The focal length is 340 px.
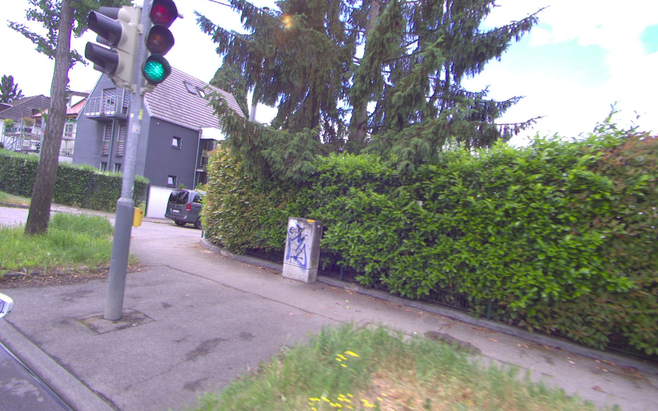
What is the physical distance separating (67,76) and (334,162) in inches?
201

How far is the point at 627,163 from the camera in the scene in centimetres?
419

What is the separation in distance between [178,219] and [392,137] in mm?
13851

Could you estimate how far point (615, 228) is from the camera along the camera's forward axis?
4113 millimetres

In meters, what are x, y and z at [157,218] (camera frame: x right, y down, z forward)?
(-9.55, 0.22, 18.70)

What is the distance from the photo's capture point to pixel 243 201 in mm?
7428

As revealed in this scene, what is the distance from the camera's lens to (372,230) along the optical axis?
5.80 m

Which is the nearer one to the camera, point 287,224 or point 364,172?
point 364,172

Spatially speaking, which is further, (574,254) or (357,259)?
(357,259)

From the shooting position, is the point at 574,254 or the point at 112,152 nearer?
the point at 574,254

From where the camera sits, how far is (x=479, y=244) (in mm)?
4925

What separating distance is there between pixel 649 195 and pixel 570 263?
3.70 feet

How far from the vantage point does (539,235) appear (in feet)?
14.8

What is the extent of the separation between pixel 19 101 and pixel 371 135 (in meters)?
64.1

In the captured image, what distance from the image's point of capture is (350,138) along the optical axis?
8096 millimetres

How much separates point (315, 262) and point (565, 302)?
3813 millimetres

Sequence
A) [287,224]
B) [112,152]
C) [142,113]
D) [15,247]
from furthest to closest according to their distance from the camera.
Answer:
1. [112,152]
2. [287,224]
3. [15,247]
4. [142,113]

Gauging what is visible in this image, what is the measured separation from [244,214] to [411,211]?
381cm

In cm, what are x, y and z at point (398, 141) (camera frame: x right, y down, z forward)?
(121, -126, 605)

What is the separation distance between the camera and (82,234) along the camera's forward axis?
21.7 feet

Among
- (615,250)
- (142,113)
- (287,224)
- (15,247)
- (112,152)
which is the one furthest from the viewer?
(112,152)

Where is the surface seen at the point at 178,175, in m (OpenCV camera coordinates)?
(-11.31, -2.82, 25.21)

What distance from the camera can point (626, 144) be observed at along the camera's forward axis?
4374 millimetres
